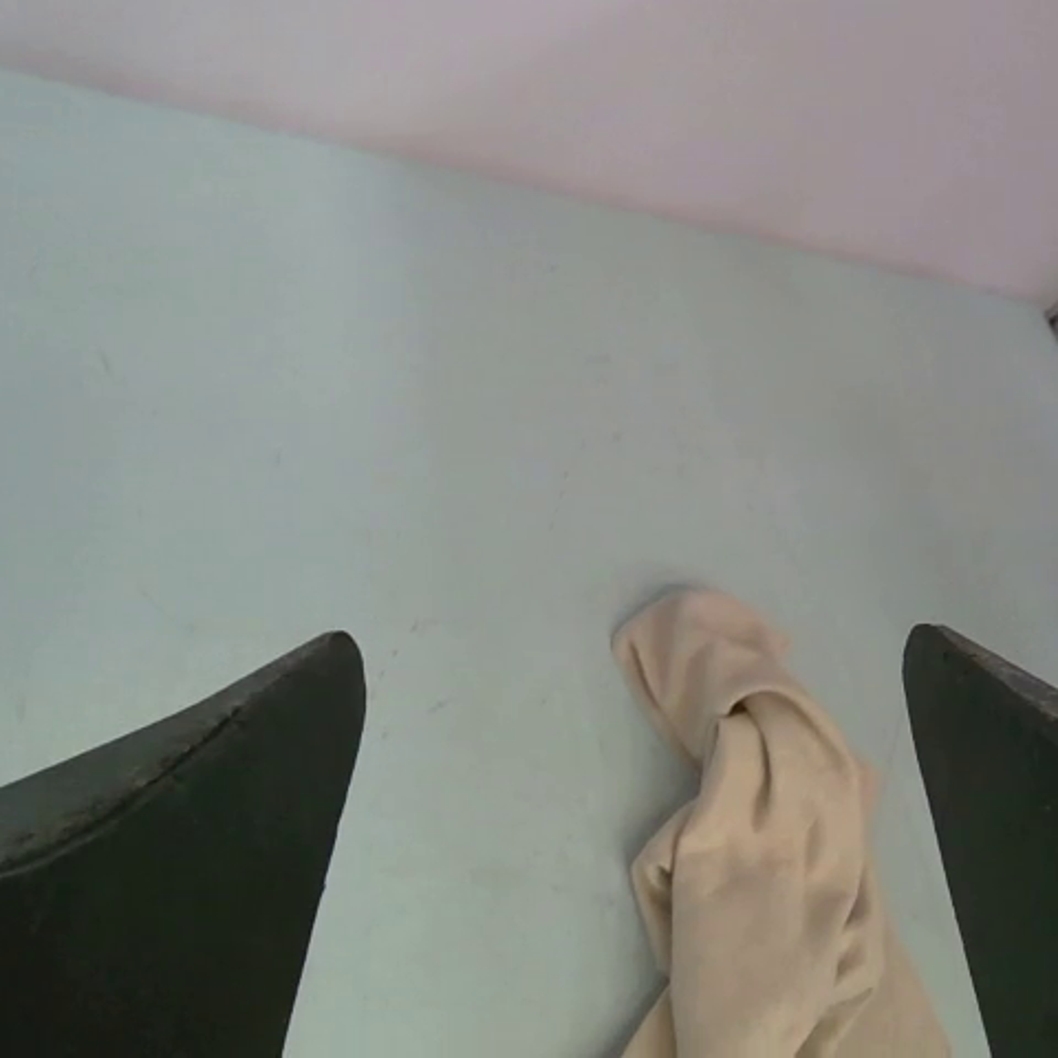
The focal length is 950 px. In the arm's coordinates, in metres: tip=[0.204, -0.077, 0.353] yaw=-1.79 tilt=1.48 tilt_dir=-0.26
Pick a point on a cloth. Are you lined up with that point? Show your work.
Cloth: at (794, 981)
Spot straight below the gripper: (310, 980)
Error right in the image ≈ 0.230 m
Error up in the image ≈ 0.009 m
Image right, in the arm's axes = (cos(yaw), sin(yaw)) = (cos(-1.79), sin(-1.79)) = (-0.217, -0.976)
Image up, in the arm's axes = (-sin(yaw), cos(yaw)) = (0.976, -0.217)
Move = error right · image right + error up · image up = 0.230 · (-0.217, -0.976) + 0.009 · (0.976, -0.217) = (-0.041, -0.226) m
Goal = tip + move = (0.204, -0.077) + (-0.041, -0.226) = (0.163, -0.303) m
Length of the move = √((-0.041)² + (-0.226)²) = 0.230 m
Lined up (within 0.02 m)? 0.230 ≥ 0.02, so no
